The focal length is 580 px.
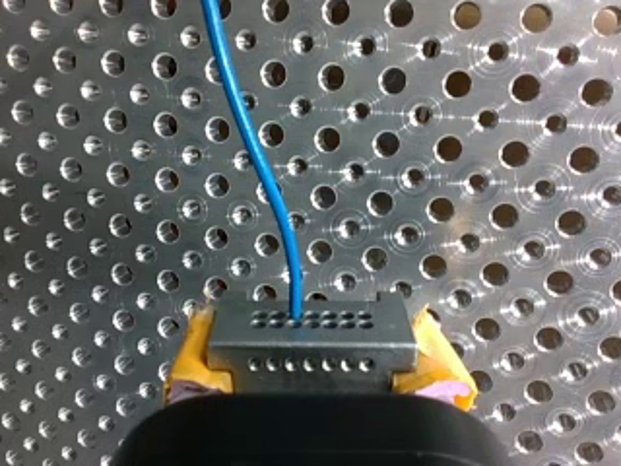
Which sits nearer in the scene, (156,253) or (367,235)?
(367,235)

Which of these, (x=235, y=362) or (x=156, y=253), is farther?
(x=156, y=253)

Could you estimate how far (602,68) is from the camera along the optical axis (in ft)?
0.575

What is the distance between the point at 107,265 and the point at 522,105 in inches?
6.45

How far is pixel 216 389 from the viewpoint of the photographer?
11.4cm

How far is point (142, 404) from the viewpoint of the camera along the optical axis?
0.247 meters

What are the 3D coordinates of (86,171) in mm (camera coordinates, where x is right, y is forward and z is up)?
(-86, 225, 24)

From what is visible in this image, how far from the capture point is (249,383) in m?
0.118

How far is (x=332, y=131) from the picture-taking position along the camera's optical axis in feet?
0.658

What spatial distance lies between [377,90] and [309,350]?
0.106m

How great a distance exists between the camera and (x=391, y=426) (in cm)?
7.8

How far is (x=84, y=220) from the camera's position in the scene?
234 millimetres

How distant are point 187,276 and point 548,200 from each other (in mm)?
132

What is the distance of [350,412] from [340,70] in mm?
139

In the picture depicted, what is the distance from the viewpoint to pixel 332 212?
0.206m

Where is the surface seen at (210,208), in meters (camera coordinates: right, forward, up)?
(-0.037, 0.217, 0.009)

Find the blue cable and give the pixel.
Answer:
(255, 146)

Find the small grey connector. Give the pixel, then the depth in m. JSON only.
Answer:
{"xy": [311, 338], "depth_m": 0.117}

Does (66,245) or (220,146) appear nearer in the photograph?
(220,146)
